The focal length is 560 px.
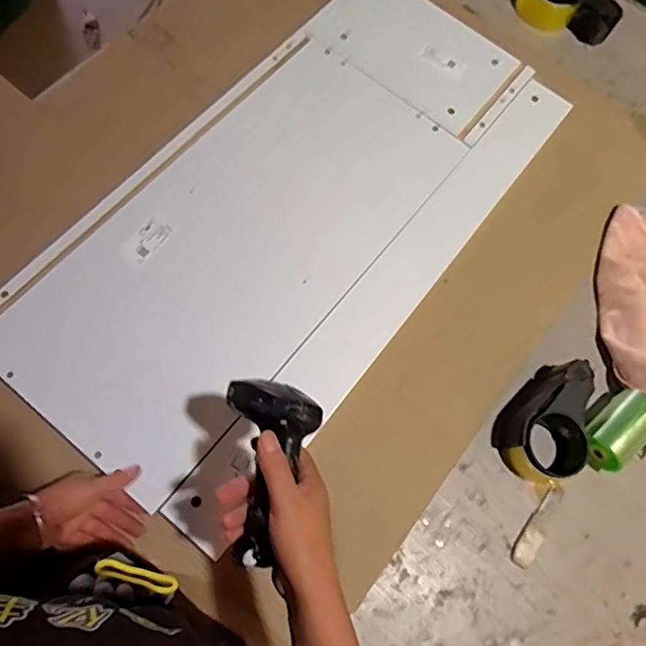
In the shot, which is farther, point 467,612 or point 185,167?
point 185,167

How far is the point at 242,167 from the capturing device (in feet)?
2.424

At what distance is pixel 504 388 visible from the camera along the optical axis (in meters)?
0.739

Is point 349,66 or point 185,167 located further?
point 349,66

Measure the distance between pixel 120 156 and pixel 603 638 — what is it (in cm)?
97.0

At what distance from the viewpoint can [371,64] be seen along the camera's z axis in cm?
84.7

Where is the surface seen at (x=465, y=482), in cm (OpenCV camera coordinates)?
(17.7, 19.8, 69.7)

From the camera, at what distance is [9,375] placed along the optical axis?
61.1 centimetres

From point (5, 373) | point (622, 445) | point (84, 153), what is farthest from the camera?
point (84, 153)

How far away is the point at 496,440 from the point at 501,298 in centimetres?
19.4

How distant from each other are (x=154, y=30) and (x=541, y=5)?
0.634 m

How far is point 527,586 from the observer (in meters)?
0.663

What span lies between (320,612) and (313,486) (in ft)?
0.292

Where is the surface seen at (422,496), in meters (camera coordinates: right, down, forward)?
(0.121, 0.213, 0.684)

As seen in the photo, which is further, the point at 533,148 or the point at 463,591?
the point at 533,148

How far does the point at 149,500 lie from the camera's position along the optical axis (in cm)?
60.1

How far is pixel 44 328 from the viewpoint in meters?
0.642

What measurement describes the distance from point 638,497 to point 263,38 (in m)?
0.896

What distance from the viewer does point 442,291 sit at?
0.759 m

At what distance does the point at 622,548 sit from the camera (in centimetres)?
69.0

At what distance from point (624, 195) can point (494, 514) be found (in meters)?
0.508

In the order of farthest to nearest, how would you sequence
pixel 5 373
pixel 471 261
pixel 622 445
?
pixel 471 261 > pixel 622 445 > pixel 5 373

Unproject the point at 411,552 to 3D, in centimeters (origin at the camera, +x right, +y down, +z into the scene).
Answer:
(10.4, 27.1, 66.1)
